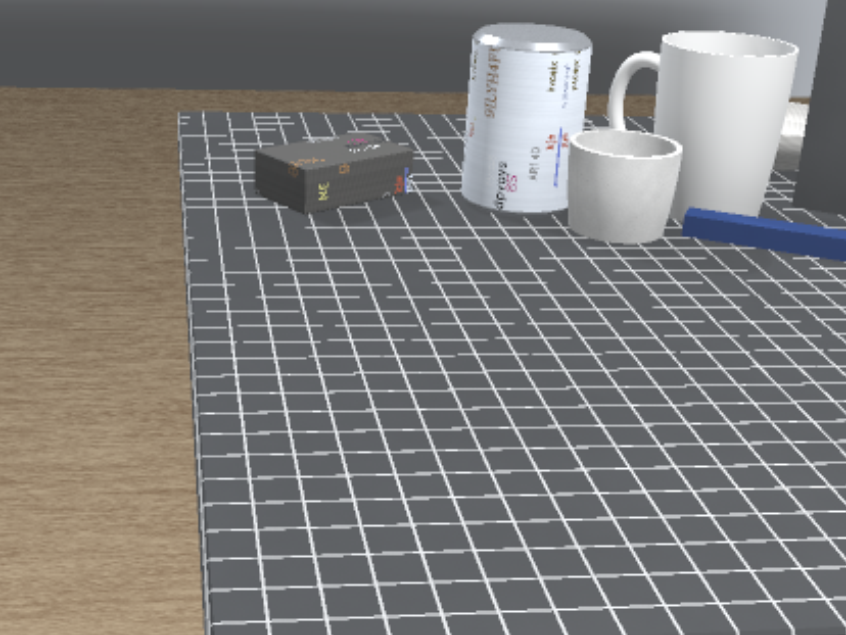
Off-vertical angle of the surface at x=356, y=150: 88°
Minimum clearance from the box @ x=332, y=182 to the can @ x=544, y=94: 33 millimeters
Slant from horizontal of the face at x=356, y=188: 90°
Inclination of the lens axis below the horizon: 22°
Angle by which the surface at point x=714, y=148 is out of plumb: 4°
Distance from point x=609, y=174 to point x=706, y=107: 81 millimeters
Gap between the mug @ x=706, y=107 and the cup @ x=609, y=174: 8 millimeters
